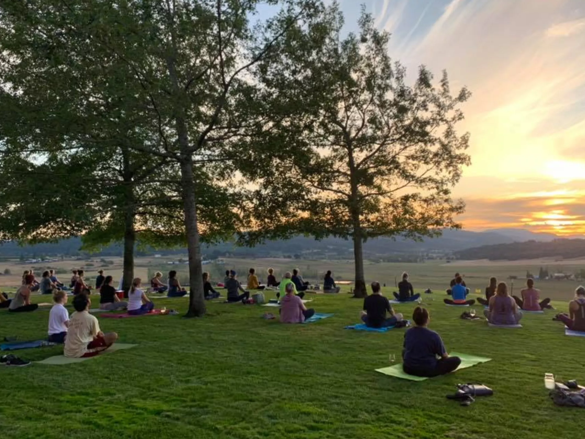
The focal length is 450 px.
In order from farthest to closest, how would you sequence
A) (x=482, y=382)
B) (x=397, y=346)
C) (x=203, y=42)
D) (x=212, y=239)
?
(x=212, y=239)
(x=203, y=42)
(x=397, y=346)
(x=482, y=382)

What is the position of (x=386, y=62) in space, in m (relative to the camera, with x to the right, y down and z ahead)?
(4.70, -7.86, 22.57)

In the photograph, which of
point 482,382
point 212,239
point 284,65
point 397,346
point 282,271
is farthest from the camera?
point 282,271

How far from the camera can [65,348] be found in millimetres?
9989

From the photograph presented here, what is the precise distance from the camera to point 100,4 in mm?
13291

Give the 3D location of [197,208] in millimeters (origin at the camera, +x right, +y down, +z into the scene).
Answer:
(-4579, -535, 21827)

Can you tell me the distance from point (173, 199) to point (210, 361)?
1311 cm

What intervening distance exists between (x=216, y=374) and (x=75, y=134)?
9622 mm

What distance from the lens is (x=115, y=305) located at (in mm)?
18313

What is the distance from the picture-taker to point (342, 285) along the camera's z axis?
120 ft

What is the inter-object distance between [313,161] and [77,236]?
12857 mm

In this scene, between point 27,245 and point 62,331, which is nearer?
point 62,331

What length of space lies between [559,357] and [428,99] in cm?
1609

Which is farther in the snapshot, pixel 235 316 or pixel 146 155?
pixel 146 155

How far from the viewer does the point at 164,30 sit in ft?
49.7

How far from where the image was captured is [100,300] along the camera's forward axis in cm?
1952

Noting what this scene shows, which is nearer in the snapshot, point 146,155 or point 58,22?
point 58,22

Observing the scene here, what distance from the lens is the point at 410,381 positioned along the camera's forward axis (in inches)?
298

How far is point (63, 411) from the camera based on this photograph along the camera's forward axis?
6407mm

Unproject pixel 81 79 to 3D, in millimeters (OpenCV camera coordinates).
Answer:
(-6655, -4407, 14358)

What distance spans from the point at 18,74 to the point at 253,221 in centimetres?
1123

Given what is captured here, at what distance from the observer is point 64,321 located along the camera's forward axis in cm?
1166

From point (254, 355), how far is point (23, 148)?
10997mm
